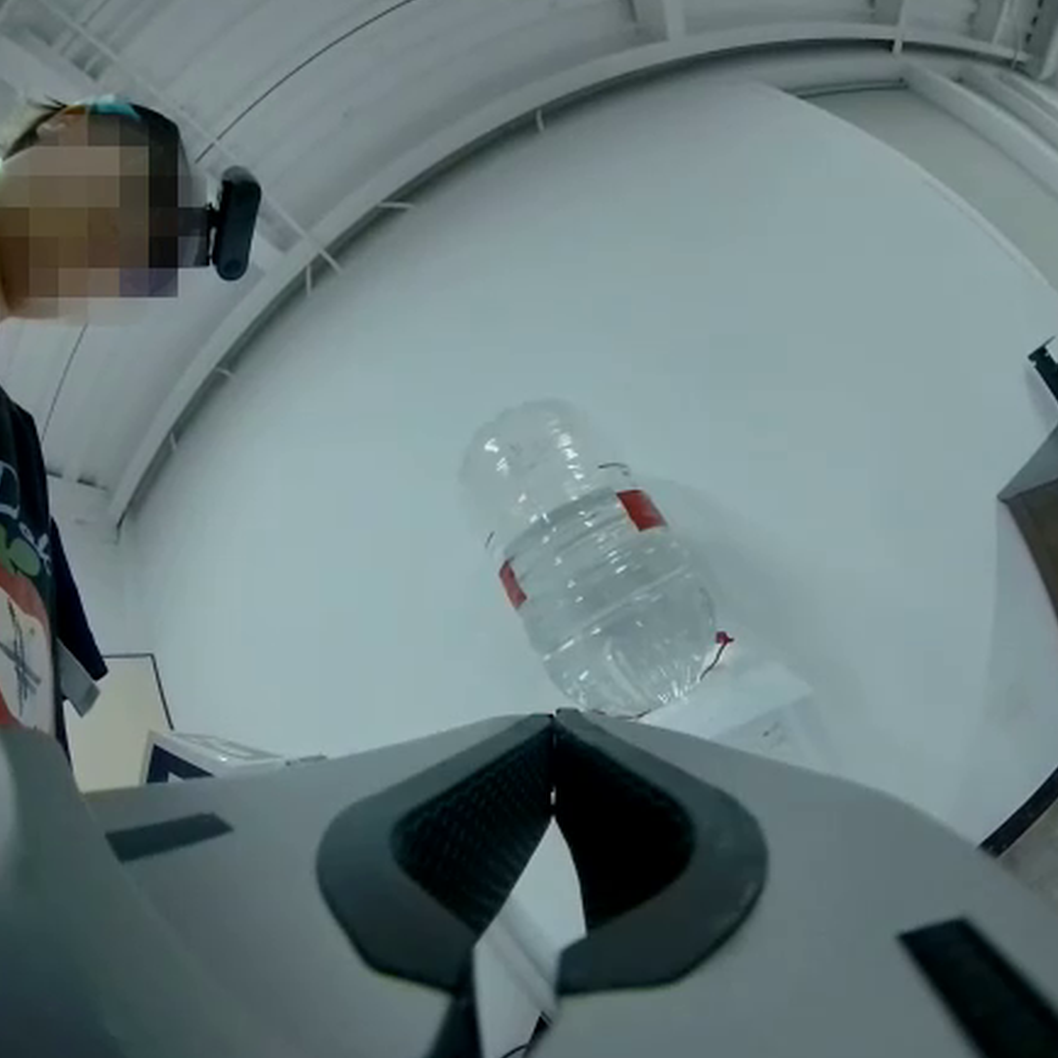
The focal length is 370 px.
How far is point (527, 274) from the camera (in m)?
0.923
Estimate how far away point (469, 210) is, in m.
1.073
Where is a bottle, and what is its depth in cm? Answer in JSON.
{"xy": [610, 600], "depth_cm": 41.9}
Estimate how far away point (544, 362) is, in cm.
85.3
